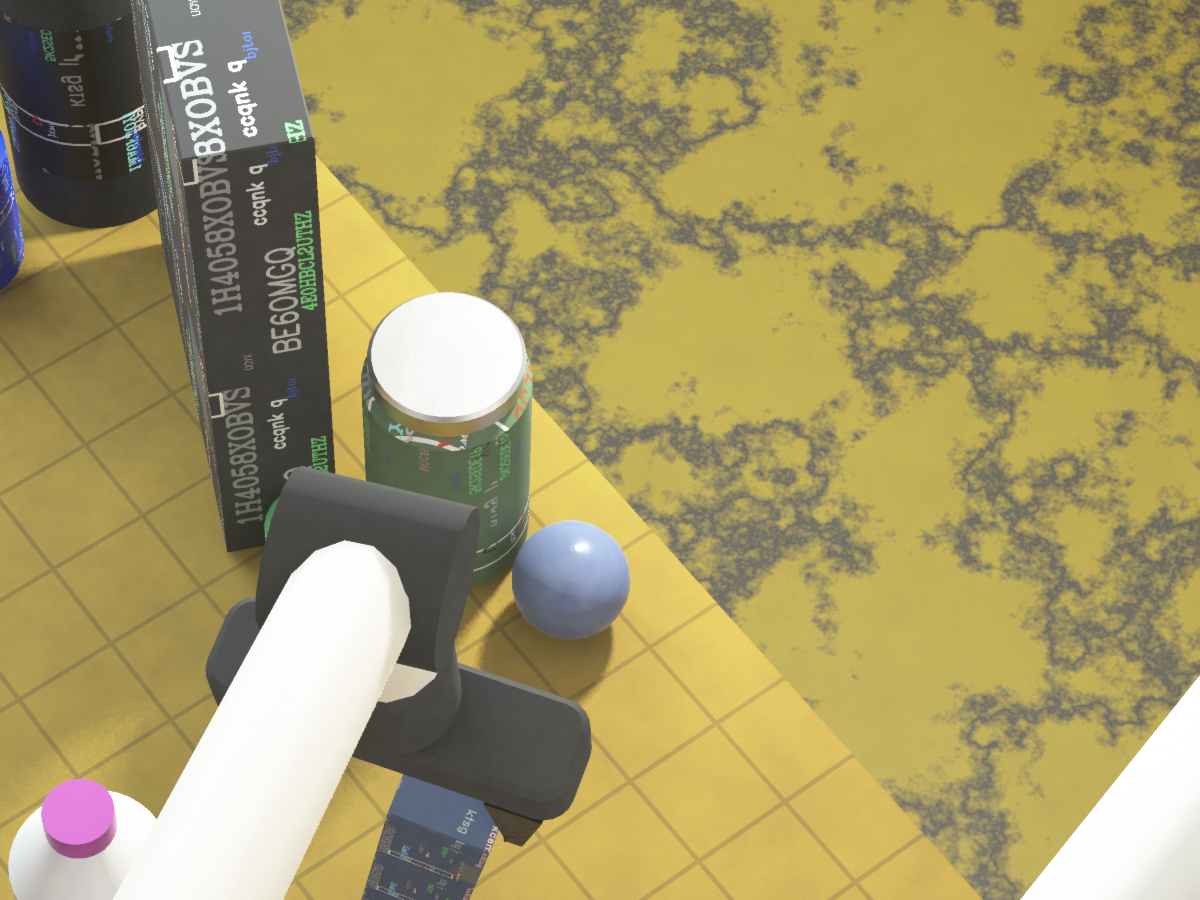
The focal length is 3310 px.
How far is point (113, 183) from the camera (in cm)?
167.2
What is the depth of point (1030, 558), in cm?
244.4
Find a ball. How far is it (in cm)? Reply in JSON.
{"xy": [570, 580], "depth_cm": 153.4}
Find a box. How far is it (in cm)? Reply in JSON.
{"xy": [430, 845], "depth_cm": 128.4}
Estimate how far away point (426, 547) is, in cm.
105.0
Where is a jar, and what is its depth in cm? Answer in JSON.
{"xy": [453, 414], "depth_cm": 146.8}
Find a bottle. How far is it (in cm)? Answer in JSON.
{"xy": [78, 844], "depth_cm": 134.5}
